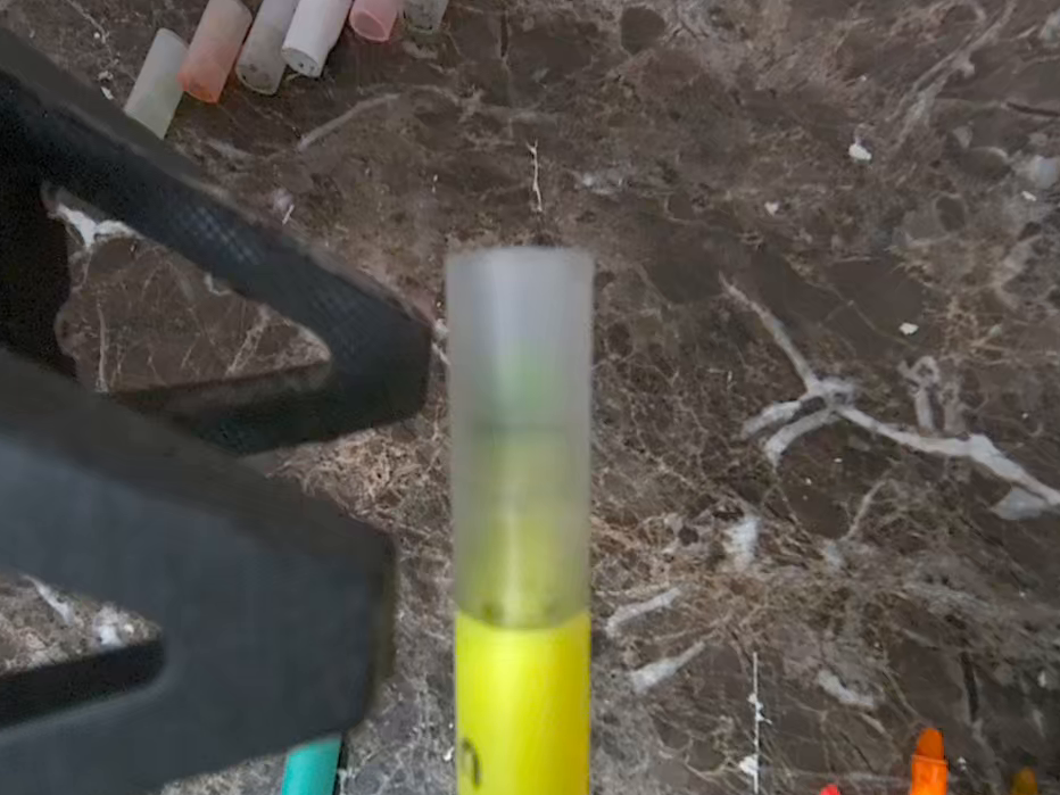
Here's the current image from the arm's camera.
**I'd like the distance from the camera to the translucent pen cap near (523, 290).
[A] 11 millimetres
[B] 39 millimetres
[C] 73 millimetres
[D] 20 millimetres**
[C]

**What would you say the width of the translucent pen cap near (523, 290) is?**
14 millimetres

